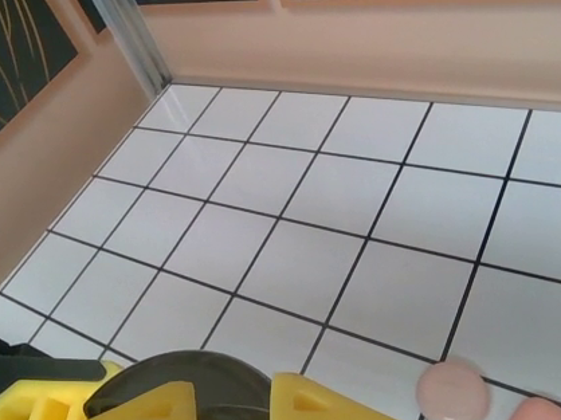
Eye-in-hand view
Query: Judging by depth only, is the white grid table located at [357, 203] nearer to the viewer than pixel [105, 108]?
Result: Yes.
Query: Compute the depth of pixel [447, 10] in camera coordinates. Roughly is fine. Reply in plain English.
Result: Pixel [447, 10] sits 57 centimetres from the camera.
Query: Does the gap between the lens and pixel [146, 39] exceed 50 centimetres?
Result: Yes.
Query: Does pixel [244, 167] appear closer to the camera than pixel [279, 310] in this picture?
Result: No.
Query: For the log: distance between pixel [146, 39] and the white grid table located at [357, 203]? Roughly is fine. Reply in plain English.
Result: Going straight from pixel [146, 39] to the white grid table located at [357, 203] covers 46 centimetres.
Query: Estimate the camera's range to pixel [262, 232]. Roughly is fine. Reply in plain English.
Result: Pixel [262, 232] appears at a camera distance of 57 centimetres.
